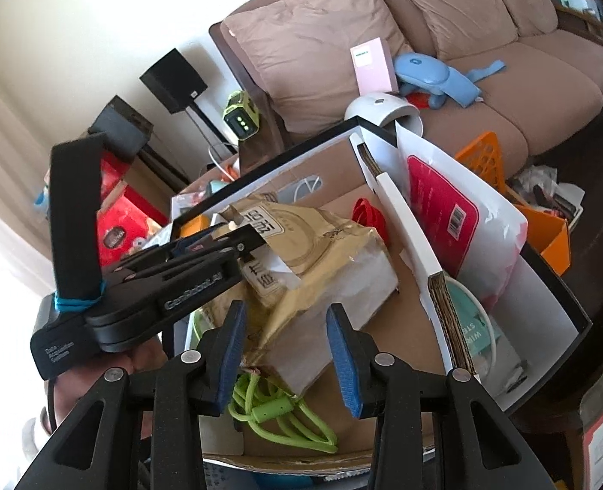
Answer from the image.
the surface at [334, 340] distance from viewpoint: 4.0 in
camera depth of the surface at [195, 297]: 4.6 in
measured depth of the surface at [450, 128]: 21.2 in
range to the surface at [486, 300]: 7.0 in
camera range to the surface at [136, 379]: 2.6 in
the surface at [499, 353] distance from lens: 7.1 in
